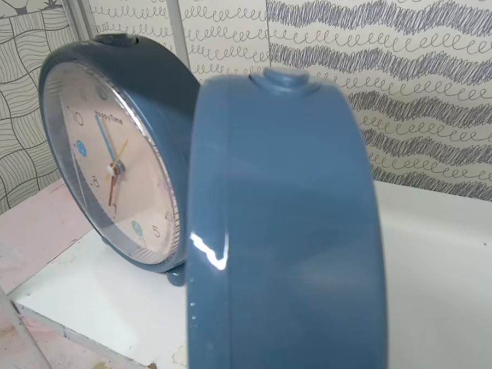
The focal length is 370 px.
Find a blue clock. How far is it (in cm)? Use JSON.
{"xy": [116, 86], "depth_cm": 15.8}
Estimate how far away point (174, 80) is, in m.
0.17
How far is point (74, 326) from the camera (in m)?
0.20
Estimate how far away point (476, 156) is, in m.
0.51
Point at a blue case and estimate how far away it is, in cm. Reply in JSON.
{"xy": [287, 303], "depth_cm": 6.9}
